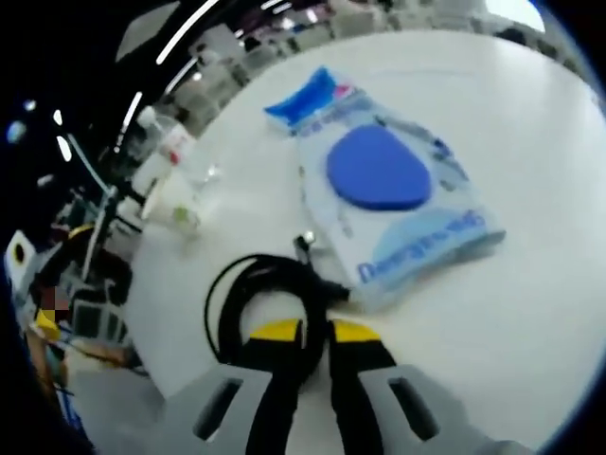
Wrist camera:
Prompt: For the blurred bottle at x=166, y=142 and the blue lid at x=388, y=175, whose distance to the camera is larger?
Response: That would be the blurred bottle.

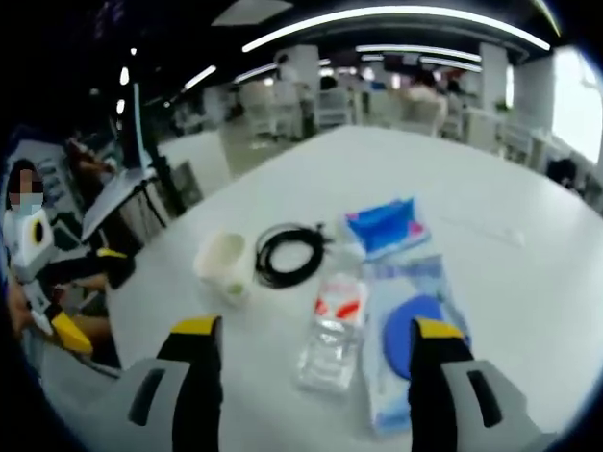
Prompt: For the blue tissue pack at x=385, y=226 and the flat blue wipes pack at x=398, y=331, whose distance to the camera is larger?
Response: That would be the blue tissue pack.

